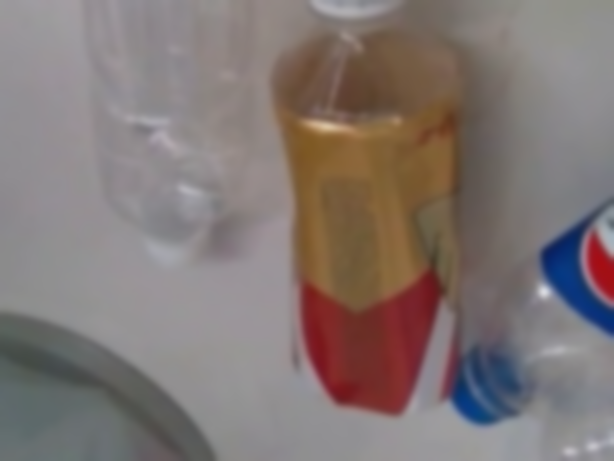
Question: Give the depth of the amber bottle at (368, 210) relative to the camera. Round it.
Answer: I'd estimate 29cm.

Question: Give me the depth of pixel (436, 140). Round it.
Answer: 28cm from the camera.

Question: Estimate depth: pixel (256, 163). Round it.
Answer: I'd estimate 39cm.

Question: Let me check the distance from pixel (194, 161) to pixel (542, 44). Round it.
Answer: I'd say 14cm.

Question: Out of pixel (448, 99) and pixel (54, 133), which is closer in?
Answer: Pixel (448, 99), I think.

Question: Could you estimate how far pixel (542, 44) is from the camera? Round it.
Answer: It's 30cm away.

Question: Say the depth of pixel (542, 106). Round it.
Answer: Looks like 32cm.

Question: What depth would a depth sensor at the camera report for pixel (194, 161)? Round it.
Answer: Somewhere near 36cm.

